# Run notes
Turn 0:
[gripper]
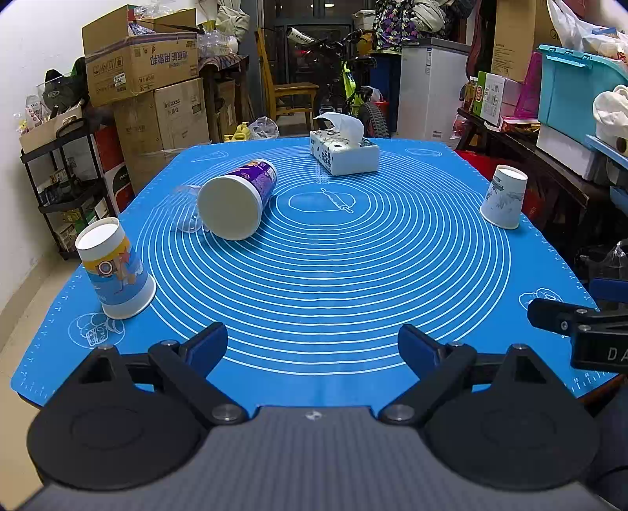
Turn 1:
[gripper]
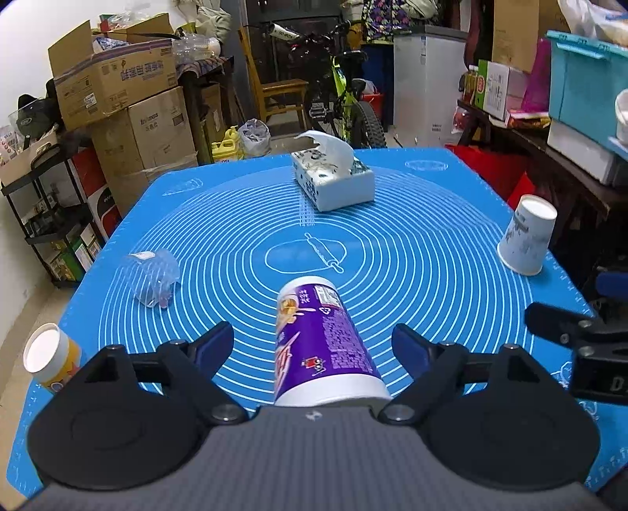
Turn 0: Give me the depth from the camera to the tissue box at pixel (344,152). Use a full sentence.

Seen from the camera, the tissue box at pixel (344,152) lies at a depth of 46.5cm.

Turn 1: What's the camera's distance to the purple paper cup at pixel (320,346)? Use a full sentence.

The estimated depth of the purple paper cup at pixel (320,346) from the camera is 17.0cm.

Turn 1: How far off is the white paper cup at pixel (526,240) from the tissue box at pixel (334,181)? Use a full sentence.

The distance separating the tissue box at pixel (334,181) and the white paper cup at pixel (526,240) is roughly 25.9cm.

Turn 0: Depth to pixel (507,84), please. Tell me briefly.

Pixel (507,84) is at a depth of 78.2cm.

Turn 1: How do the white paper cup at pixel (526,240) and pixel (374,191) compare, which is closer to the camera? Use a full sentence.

Out of the white paper cup at pixel (526,240) and pixel (374,191), closest to the camera is the white paper cup at pixel (526,240).

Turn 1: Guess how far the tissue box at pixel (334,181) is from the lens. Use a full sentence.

From where the picture was taken, the tissue box at pixel (334,181) is about 38.9cm away.

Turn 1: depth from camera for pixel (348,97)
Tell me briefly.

The z-distance from the camera to pixel (348,97) is 107.5cm.

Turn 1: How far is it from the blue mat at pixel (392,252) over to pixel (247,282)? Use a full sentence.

A string stretched from the blue mat at pixel (392,252) to pixel (247,282) would measure 17.2cm.

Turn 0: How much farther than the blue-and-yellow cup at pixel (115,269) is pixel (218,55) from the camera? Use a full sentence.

Pixel (218,55) is farther from the camera than the blue-and-yellow cup at pixel (115,269) by 96.0cm.

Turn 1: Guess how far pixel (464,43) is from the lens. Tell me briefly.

The distance between the lens and pixel (464,43) is 101.7cm.

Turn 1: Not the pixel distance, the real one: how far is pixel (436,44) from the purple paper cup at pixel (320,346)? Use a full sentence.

Measured point to point, pixel (436,44) and the purple paper cup at pixel (320,346) are 152.3cm apart.

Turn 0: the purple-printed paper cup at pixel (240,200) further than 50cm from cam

No.

